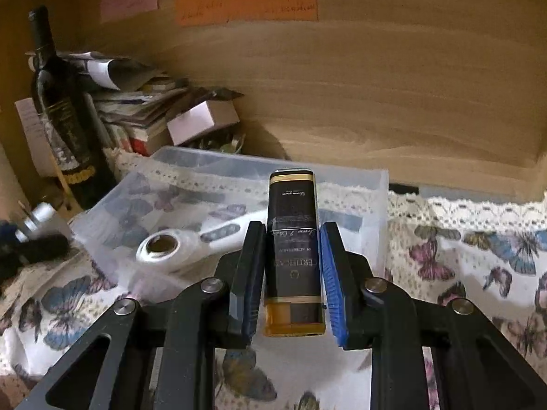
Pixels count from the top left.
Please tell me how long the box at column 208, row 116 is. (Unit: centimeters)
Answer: At its longest, the box at column 208, row 116 measures roughly 9.4 cm.
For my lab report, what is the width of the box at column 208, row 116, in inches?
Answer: The width of the box at column 208, row 116 is 1.5 in.
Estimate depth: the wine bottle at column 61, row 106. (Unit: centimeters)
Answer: Looking through the camera, the wine bottle at column 61, row 106 is about 26.4 cm away.
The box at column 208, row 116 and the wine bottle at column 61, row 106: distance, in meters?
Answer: The distance separating the box at column 208, row 116 and the wine bottle at column 61, row 106 is roughly 0.196 m.
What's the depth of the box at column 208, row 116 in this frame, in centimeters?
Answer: From where the picture was taken, the box at column 208, row 116 is about 33.5 cm away.
